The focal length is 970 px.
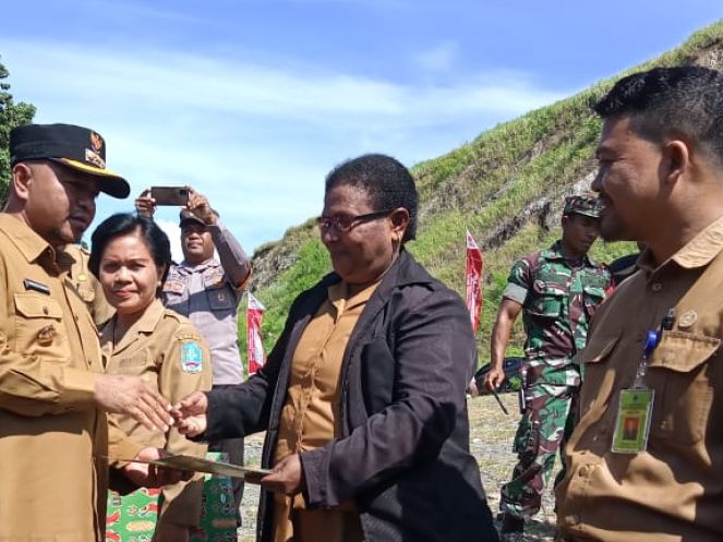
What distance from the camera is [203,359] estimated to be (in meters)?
3.78

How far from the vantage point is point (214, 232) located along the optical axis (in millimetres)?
5848

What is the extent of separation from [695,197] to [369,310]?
1022 millimetres

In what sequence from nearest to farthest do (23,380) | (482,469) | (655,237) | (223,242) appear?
(655,237)
(23,380)
(223,242)
(482,469)

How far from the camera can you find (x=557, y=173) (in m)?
26.7

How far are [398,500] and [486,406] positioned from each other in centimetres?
1207

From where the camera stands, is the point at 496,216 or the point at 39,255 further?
the point at 496,216

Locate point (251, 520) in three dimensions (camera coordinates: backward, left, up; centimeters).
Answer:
(-789, 91, -207)

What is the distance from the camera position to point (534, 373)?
6.22 m

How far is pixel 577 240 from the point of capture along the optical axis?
629 cm

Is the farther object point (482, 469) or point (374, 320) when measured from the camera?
point (482, 469)

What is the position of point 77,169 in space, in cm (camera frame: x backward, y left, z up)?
(-307, 91, 33)

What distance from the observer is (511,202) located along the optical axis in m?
27.5

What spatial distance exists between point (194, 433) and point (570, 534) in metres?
1.42

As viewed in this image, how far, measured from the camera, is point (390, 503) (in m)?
2.72

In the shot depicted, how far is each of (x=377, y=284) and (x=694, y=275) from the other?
1.05m

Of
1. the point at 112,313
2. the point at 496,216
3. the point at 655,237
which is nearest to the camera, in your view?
the point at 655,237

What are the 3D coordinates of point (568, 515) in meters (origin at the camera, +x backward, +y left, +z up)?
(-2.21, -0.46, -0.55)

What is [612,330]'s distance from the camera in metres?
2.41

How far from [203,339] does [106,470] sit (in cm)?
79

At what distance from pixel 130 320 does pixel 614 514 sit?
2.30m

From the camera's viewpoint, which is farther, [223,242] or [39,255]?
[223,242]

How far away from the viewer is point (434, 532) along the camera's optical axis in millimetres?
2729
